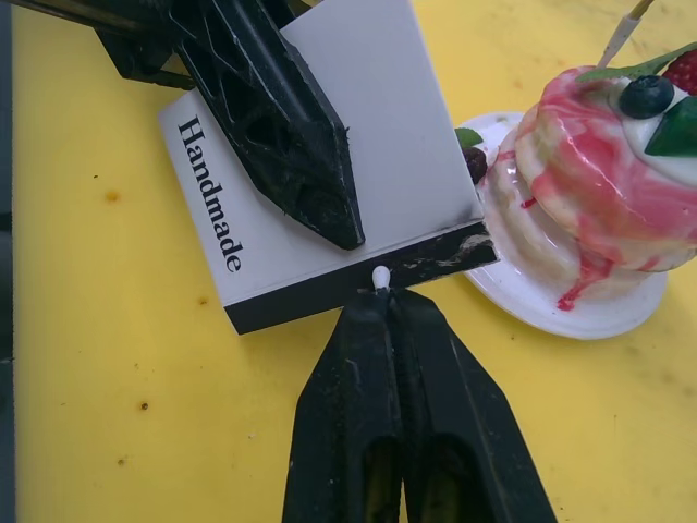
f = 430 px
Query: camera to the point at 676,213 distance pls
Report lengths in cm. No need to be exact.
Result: 14 cm.
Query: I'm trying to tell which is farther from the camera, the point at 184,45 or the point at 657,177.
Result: The point at 657,177, I'd say.
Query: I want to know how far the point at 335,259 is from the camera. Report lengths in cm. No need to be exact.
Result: About 12 cm from the camera.
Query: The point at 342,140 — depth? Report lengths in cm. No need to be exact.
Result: Its depth is about 11 cm.
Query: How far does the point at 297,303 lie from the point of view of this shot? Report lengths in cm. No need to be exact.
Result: Roughly 12 cm.
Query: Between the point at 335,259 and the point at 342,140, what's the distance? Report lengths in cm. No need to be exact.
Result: Roughly 3 cm.
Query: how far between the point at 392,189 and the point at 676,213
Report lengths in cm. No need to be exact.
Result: Roughly 10 cm.
